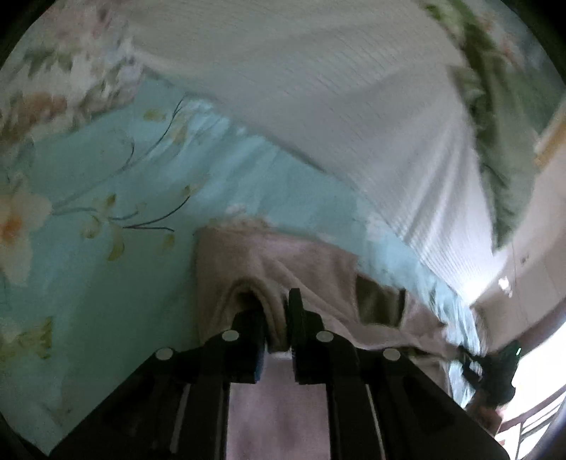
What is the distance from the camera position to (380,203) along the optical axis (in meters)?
0.358

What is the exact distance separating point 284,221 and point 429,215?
327 millimetres

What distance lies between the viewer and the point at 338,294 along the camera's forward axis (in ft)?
0.702

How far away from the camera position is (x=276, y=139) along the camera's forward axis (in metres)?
0.281

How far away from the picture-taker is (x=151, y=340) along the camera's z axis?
11.1cm

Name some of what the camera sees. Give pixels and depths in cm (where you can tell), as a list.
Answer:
- turquoise floral bedsheet (88, 301)
- white striped pillow (336, 106): 25.1 cm
- small pink sweater (283, 255): 20.7 cm
- green pillow (502, 142)

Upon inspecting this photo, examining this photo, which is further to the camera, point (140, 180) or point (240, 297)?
point (140, 180)

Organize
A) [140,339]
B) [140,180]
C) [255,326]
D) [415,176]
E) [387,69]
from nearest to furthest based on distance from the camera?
[255,326] < [140,339] < [140,180] < [387,69] < [415,176]

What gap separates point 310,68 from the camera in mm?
217

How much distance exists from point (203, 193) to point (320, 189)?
16.0 cm

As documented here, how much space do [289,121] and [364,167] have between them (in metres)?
0.135

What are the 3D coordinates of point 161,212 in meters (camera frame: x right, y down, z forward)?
(-0.094, -0.019, 0.155)

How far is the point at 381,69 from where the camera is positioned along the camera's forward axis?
7.80 inches

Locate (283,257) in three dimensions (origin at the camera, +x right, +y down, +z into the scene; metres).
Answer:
(0.004, 0.020, 0.206)

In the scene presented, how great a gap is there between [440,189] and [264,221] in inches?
13.24

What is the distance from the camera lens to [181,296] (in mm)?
137

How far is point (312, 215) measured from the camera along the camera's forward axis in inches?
10.14

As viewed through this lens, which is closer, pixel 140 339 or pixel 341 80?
pixel 140 339
